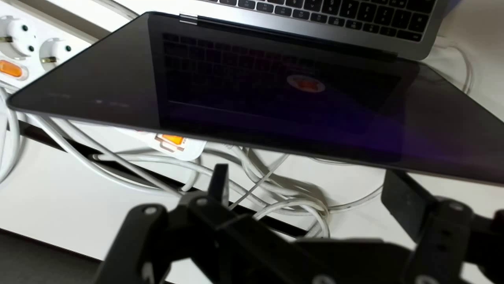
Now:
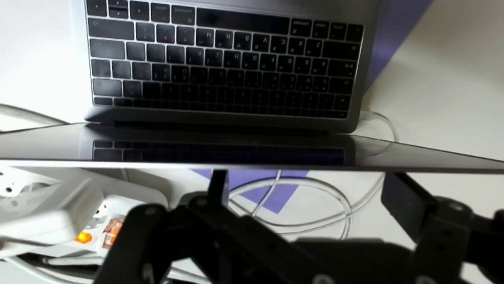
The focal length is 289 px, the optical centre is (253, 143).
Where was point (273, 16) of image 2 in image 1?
out of view
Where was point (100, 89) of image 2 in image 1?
out of view
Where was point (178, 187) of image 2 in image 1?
hidden
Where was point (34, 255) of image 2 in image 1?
[85, 148]
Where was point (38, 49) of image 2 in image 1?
out of view
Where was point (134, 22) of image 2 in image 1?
out of view
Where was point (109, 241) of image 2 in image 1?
[161, 136]
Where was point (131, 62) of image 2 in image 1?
out of view
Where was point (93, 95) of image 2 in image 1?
out of view
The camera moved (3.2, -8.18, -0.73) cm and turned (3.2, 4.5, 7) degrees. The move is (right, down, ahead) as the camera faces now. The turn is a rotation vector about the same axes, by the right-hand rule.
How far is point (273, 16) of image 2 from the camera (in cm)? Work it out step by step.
In image 1: out of view, so can't triangulate
Estimated depth ≈ 29.3 cm
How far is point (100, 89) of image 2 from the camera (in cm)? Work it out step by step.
In image 1: out of view, so can't triangulate
Estimated depth ≈ 29.2 cm
